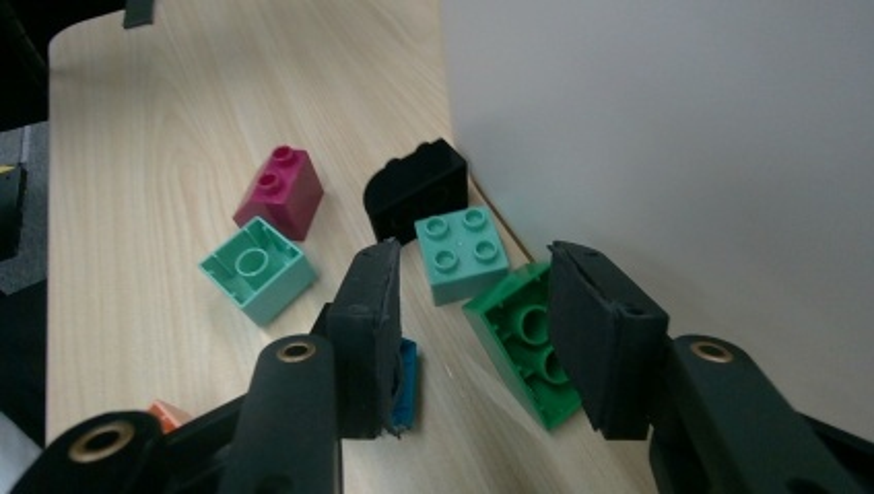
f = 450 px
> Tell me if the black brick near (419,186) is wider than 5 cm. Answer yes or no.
no
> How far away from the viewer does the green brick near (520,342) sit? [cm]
15.3
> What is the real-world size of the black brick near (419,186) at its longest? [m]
0.046
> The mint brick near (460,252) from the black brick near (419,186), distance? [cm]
3.2
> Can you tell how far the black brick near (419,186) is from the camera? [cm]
18.3
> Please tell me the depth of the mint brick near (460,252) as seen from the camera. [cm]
17.8
